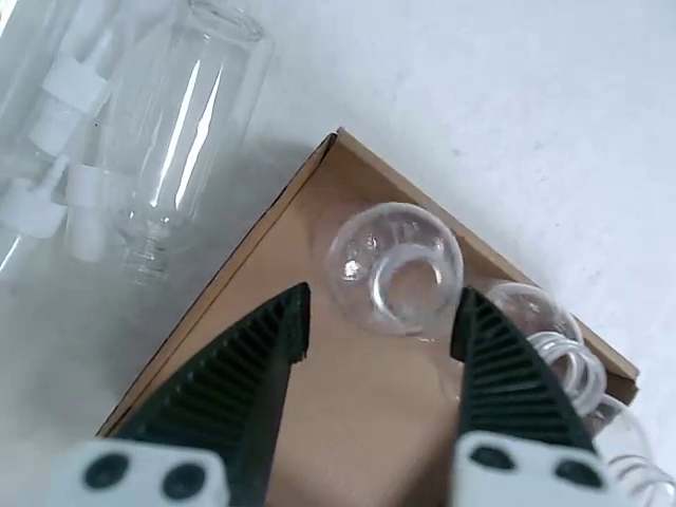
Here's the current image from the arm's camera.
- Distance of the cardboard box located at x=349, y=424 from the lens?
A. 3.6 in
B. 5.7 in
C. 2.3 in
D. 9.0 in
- D.
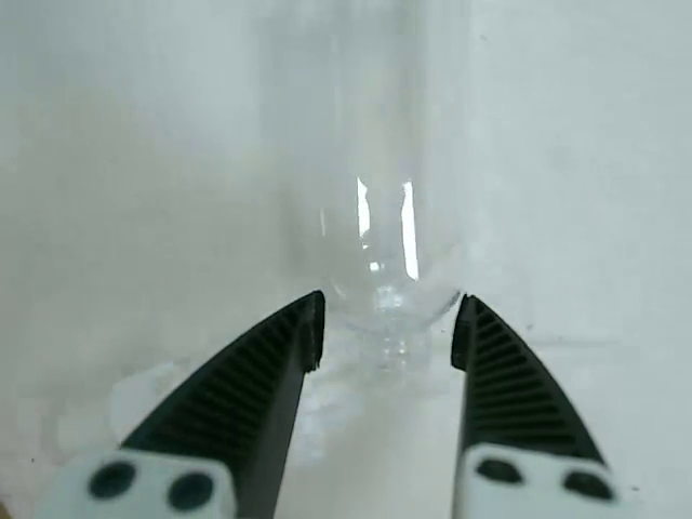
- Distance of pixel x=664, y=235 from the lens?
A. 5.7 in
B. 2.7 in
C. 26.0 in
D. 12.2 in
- A.
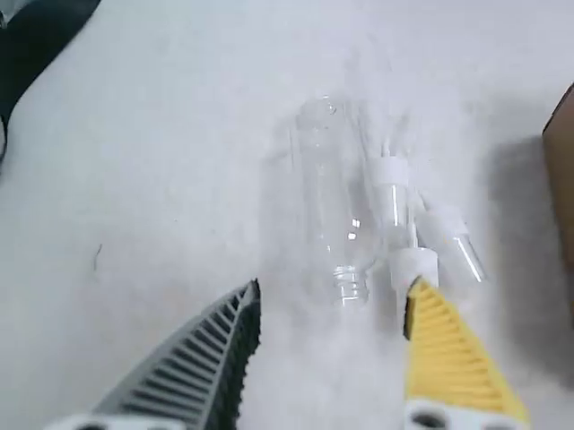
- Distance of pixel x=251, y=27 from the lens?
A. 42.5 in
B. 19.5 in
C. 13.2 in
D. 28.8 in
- C.
